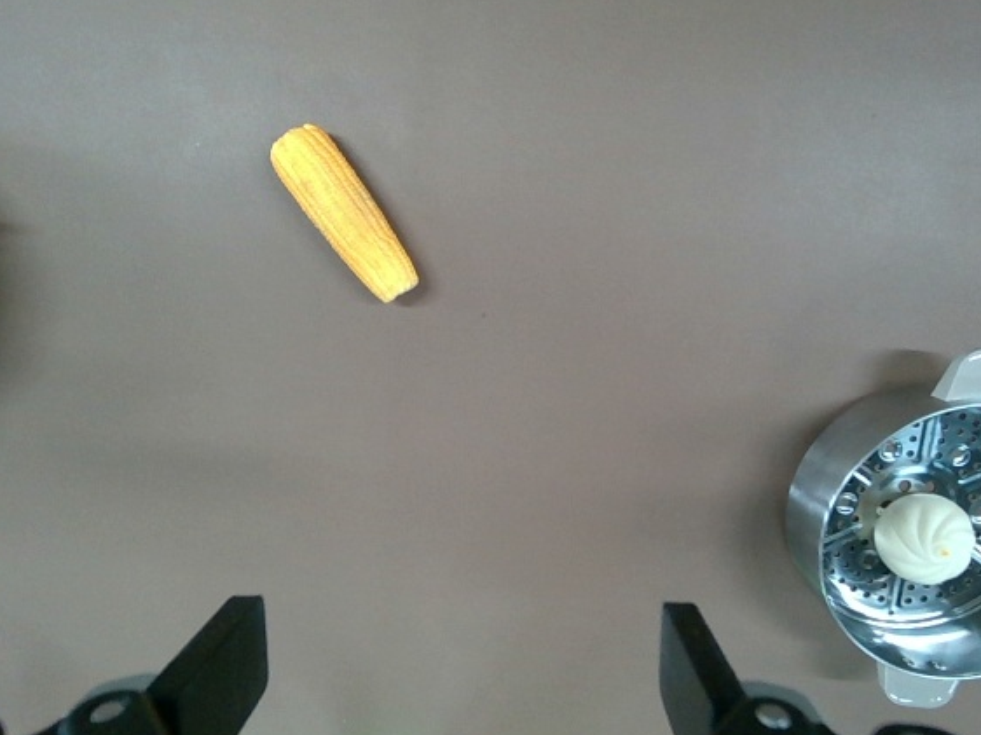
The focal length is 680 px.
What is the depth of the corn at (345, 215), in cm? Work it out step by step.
Physical span ~ 15.1 cm
Opposite edges: (288, 133), (400, 293)
Span in pixels = sqrt((400 - 288)**2 + (293 - 133)**2) = 195 px
Depth = focal length * physical span / span in pixels = 680 * 15.1 / 195 = 52.7 cm
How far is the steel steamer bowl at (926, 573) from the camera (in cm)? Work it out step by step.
Physical span ~ 27.2 cm
Opposite edges: (926, 391), (926, 706)
Span in pixels = 706 - 391 = 315 px
Depth = focal length * physical span / span in pixels = 680 * 27.2 / 315 = 58.7 cm
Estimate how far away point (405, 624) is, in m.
0.649
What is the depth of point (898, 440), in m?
0.590
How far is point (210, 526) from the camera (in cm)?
63.6
